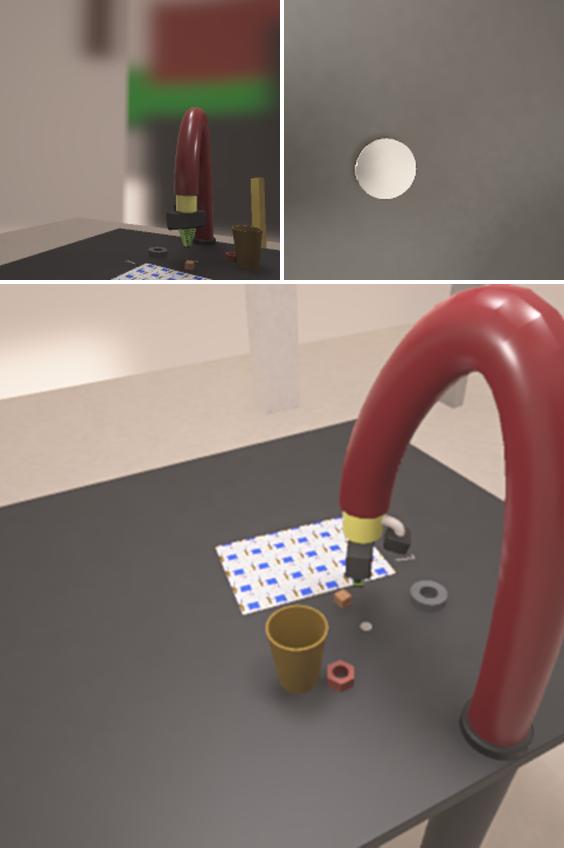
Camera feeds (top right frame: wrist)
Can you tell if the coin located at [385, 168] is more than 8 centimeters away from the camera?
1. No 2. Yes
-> 2
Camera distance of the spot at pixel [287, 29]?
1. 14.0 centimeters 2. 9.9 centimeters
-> 1
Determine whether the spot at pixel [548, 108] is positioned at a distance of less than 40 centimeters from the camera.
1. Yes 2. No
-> 1
